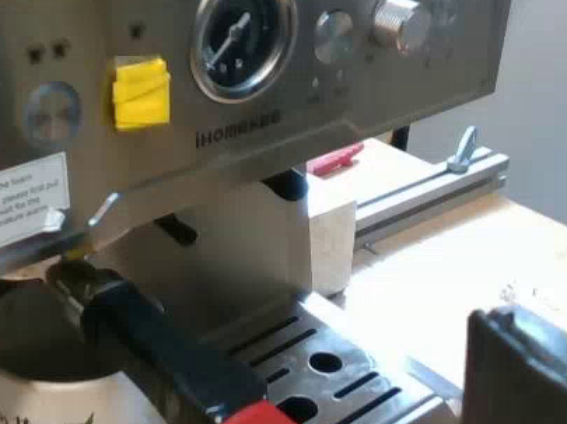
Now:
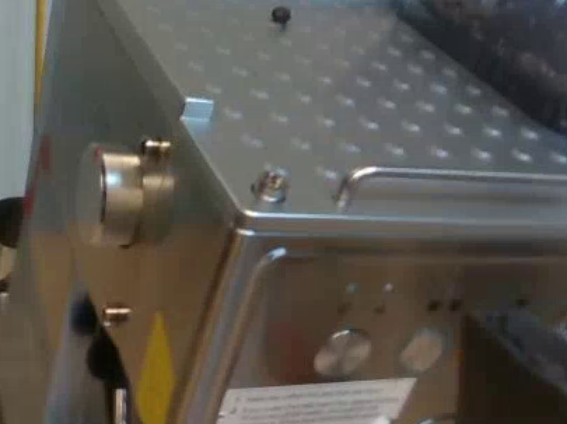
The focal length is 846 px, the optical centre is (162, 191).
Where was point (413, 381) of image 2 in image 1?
[62, 156]
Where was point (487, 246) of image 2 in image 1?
out of view
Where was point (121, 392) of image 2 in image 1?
out of view
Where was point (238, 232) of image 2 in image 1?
out of view
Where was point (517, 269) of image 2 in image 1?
out of view
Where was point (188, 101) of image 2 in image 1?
out of view
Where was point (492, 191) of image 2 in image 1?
out of view
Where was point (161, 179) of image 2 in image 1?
out of view
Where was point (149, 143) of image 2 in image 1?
out of view
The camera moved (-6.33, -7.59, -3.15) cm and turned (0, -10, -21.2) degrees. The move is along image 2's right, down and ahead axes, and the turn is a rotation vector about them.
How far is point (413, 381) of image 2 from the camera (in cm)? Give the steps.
Same point in image 1: (62, 156)
Lens distortion: small
Corrected for the turn = (62, 156) rotated by (0, 10, 21.2) degrees = (226, 149)
Parallax in y = 149 − 381 = -232 px
Pixels from centre = 149 − 191 = -42 px
Depth = (focal length × move down − pixels from centre × move ahead) / parallax = (846 × (-7.59) − (-42) × (-3.15)) / (-232) = (-6421.14 − 132.3) / (-232) = -6553.44 / (-232) = 28.2 cm
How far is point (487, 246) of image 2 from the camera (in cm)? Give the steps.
Same point in image 1: out of view, so can't triangulate
Depth ≈ 26.0 cm
